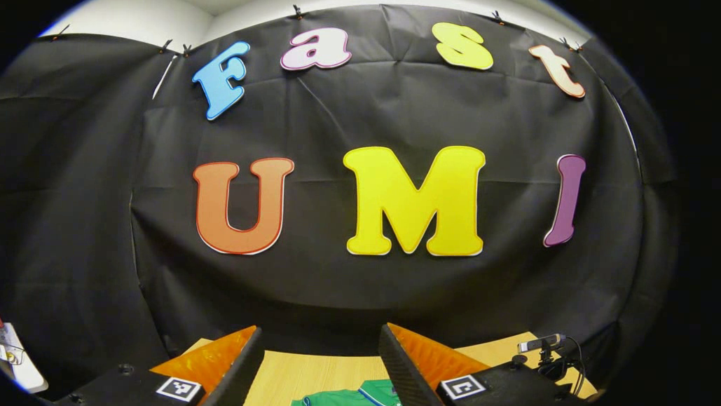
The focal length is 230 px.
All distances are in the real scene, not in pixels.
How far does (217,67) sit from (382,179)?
0.67m

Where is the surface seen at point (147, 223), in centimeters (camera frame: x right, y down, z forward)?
(-60.9, 5.1, 42.7)

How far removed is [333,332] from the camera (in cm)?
49.8

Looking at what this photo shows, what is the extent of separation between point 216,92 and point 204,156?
0.25 meters

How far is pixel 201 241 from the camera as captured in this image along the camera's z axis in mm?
465

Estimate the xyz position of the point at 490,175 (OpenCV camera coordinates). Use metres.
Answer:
(0.326, -0.082, 0.489)

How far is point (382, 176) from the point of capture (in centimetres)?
48.7

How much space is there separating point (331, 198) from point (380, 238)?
146 mm

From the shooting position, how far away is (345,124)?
0.49 m

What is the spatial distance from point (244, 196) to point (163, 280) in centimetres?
41.6

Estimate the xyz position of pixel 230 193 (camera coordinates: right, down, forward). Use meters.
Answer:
(-0.323, -0.034, 0.492)

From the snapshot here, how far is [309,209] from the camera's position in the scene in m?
0.49

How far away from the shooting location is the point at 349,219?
1.615 feet

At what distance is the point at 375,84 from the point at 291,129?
246 mm

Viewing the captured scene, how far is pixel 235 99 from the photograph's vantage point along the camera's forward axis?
0.51m

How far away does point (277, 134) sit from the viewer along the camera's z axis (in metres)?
0.51

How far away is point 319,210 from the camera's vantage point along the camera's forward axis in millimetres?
491

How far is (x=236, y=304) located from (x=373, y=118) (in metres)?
0.64
